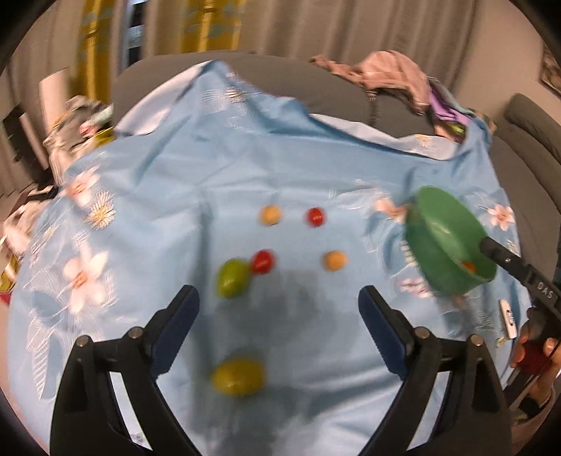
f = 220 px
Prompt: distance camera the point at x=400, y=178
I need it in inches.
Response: around 18.5 inches

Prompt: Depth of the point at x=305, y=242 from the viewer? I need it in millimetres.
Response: around 289 millimetres

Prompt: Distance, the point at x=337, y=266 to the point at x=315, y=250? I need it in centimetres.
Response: around 4.1 centimetres

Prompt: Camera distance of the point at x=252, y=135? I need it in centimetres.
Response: around 47.6 centimetres

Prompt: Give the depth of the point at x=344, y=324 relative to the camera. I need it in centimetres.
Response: around 21.6 centimetres

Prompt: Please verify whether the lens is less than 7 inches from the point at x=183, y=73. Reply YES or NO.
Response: NO

